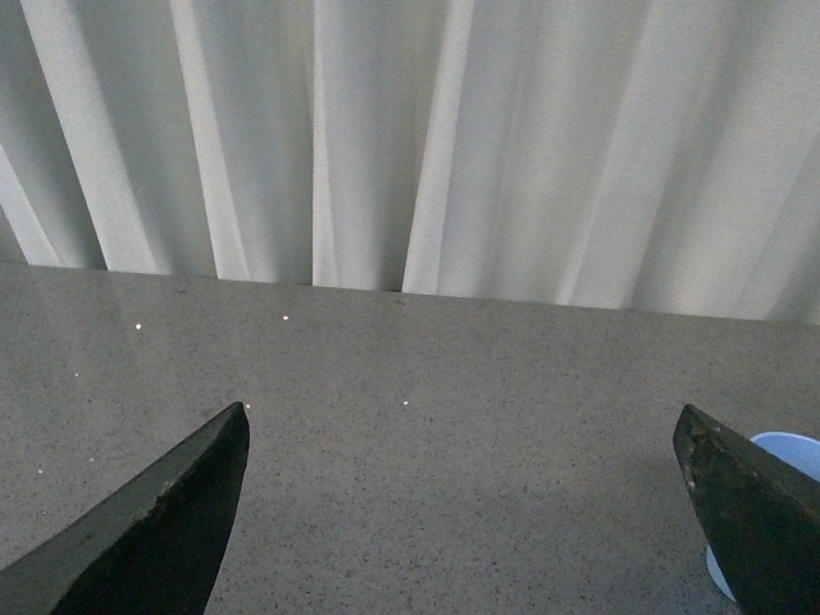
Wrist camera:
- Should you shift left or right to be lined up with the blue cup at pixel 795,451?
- Right.
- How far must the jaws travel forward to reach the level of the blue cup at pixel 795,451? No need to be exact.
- About 0.16m.
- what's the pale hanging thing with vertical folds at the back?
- a curtain
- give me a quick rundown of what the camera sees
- A speckled grey-brown surface fills the lower part of the view, with a pale pleated curtain behind it. Two dark gripper fingers reach in from the bottom corners. A light blue round-rimmed container is partly hidden behind the right finger.
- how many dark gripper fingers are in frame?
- two
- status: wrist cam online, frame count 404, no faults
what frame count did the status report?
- The status reported a frame count of 404.
